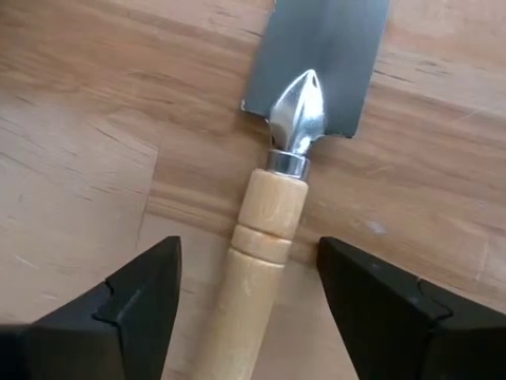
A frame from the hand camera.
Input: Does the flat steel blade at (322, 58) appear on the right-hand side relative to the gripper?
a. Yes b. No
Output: a. Yes
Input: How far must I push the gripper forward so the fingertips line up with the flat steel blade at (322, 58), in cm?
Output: 1.0 cm
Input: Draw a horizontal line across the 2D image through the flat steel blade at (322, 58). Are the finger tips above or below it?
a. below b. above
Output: a. below
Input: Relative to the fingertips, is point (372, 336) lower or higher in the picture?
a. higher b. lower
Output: b. lower
